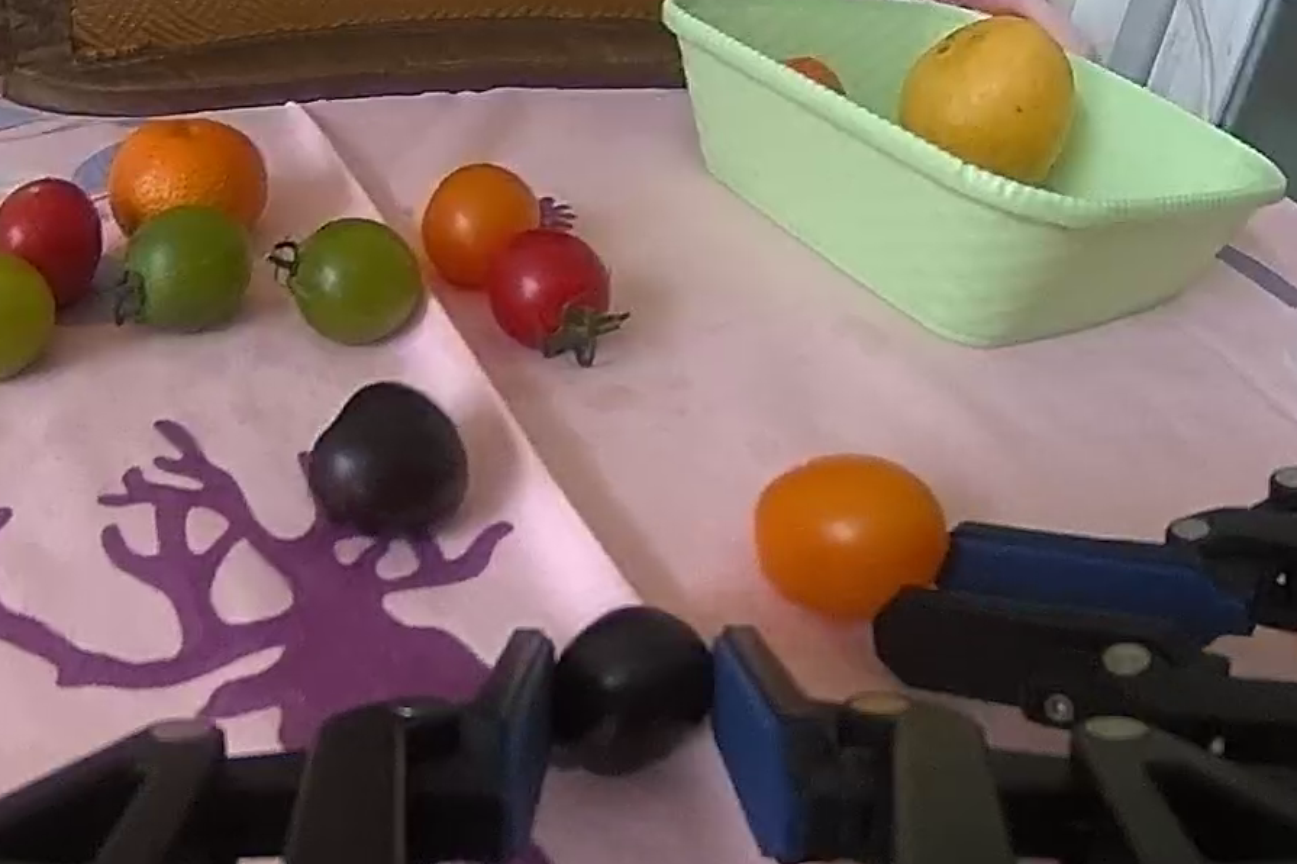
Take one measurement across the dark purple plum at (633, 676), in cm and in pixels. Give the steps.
Physical size ≈ 2.4 cm
Edge pixels: (633, 608), (633, 771)
Size in the image = 771 - 608 = 163 px
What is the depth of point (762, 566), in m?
0.196
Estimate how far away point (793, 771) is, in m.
0.109
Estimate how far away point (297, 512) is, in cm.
19.6
